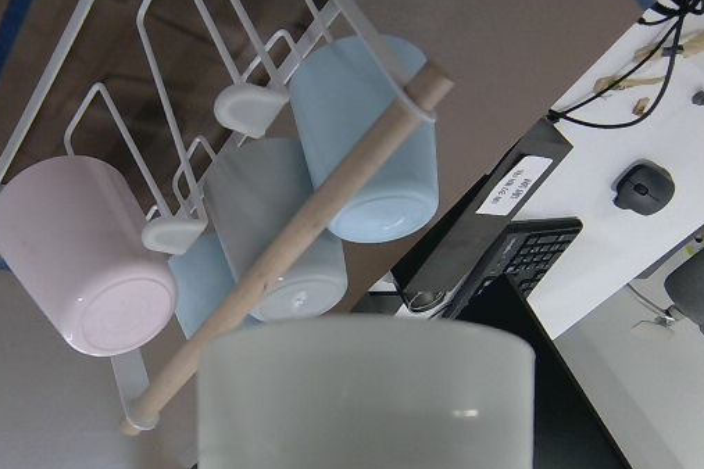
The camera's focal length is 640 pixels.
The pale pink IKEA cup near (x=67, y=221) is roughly 62 millimetres across.
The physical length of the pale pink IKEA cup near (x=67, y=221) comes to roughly 101 millimetres.
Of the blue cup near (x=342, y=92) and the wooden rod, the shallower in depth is the wooden rod.
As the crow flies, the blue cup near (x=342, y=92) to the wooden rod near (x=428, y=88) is 77 millimetres.
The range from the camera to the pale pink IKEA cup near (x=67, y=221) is 294 millimetres.
